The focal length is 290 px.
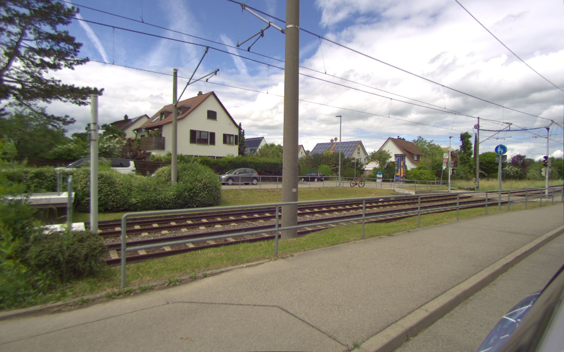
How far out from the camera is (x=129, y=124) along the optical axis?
4616cm

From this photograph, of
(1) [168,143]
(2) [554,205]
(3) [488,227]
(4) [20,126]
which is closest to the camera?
(3) [488,227]

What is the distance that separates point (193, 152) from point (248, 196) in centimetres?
1544

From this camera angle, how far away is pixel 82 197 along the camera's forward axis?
1283cm

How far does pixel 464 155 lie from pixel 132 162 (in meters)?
52.6

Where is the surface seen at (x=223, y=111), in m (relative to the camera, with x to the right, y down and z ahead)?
(-6.66, -7.07, 35.20)

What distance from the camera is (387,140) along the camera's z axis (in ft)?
189

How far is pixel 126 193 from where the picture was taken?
534 inches

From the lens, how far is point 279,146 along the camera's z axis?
64.8 metres

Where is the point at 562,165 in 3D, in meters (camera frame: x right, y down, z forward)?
(77.24, -1.82, 79.13)

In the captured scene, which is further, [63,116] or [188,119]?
[63,116]

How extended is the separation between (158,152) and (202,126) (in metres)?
5.97

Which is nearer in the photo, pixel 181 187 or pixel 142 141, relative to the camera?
pixel 181 187

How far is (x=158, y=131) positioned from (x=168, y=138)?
1218 millimetres

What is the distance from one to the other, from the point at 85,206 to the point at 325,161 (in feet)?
122

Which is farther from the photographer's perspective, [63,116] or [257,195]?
[63,116]

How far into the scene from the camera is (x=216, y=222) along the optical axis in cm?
1144

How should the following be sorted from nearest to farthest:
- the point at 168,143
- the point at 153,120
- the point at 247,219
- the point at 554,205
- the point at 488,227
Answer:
1. the point at 488,227
2. the point at 247,219
3. the point at 554,205
4. the point at 168,143
5. the point at 153,120

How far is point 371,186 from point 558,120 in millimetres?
20287

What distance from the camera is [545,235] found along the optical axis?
6669 mm

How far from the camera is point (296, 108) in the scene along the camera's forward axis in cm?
694

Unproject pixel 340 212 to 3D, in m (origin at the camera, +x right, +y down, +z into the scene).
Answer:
(3.22, 1.95, 14.97)

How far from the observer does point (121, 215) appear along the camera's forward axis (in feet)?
41.4
